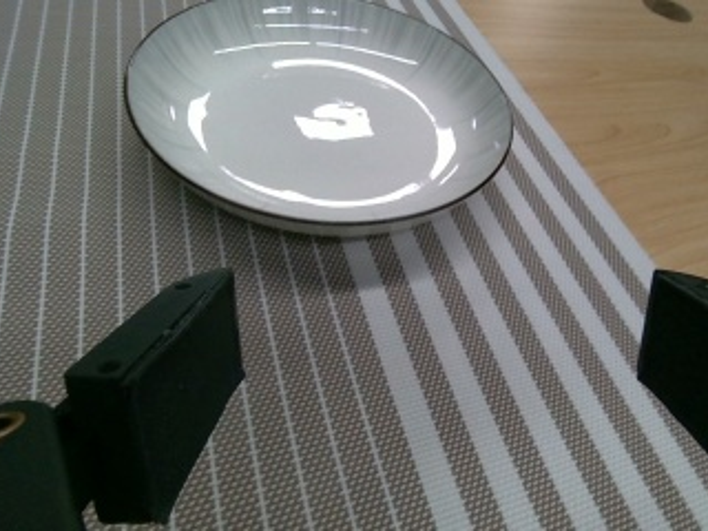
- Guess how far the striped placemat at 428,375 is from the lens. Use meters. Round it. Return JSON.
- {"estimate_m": 0.18}
